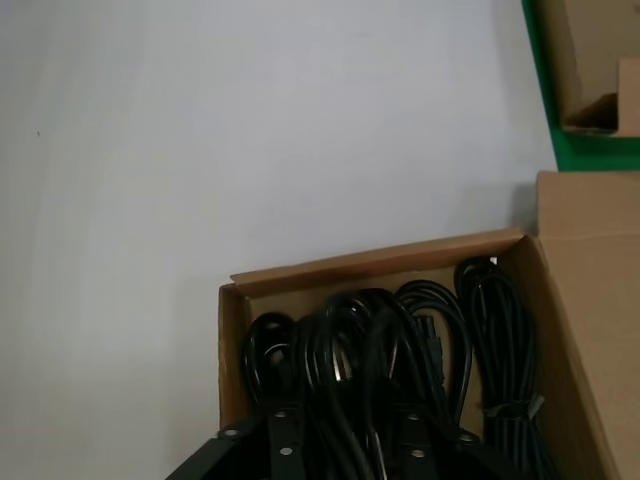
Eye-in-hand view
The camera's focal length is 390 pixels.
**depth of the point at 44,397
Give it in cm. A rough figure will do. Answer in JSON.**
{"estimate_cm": 25}

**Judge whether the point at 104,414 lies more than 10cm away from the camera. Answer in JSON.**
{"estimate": true}

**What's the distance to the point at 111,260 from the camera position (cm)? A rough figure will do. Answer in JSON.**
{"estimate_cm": 27}

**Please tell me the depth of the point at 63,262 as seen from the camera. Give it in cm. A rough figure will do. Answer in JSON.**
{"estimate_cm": 27}

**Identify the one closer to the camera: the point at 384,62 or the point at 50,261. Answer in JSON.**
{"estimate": "point at 50,261"}

